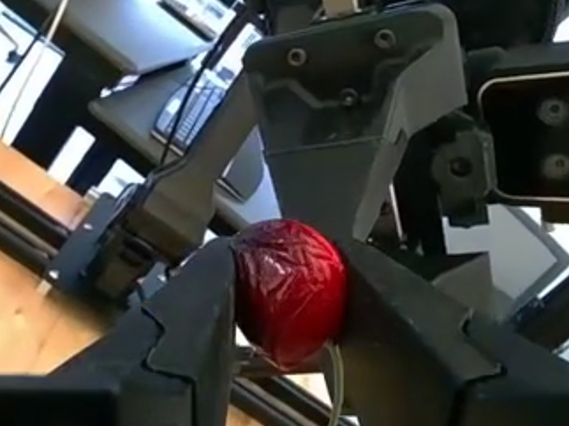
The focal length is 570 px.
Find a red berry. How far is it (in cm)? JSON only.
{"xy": [288, 259], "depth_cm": 9.8}
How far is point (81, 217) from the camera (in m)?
0.70
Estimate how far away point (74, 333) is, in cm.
55.2
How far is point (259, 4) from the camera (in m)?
0.19
